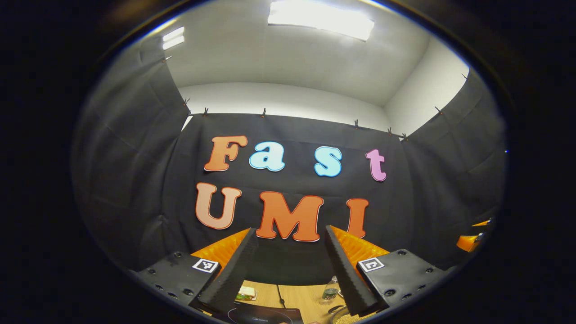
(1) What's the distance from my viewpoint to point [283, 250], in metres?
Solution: 0.604 m
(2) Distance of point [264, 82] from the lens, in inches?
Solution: 91.8 in
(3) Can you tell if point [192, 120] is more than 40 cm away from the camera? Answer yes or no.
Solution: yes
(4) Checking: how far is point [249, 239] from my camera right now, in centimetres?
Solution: 11.6 cm
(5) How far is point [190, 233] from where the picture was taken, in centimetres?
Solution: 59.5 cm
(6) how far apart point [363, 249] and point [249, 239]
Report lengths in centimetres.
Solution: 10.3 cm
